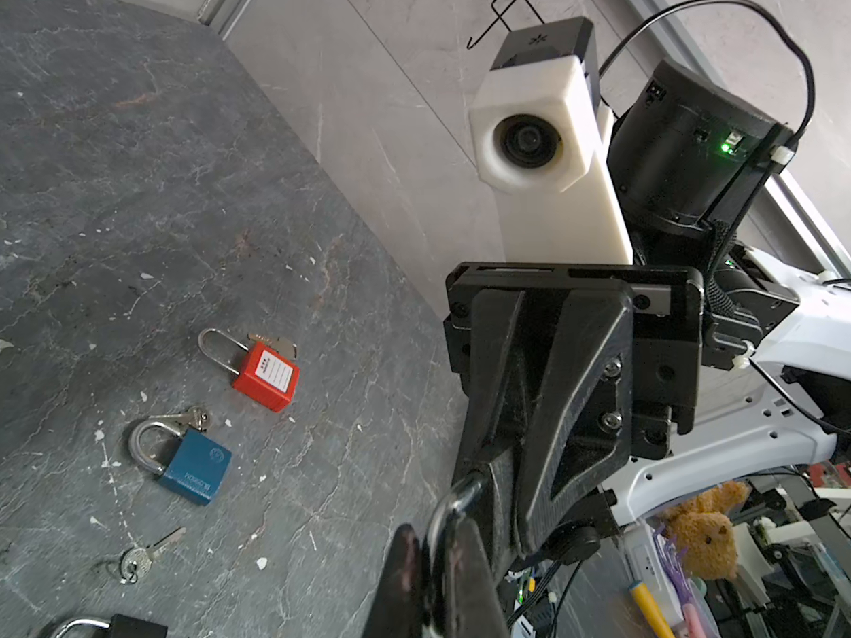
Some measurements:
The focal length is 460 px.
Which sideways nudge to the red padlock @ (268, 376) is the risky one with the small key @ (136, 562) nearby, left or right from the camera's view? left
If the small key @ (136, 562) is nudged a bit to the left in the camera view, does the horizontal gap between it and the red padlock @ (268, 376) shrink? no
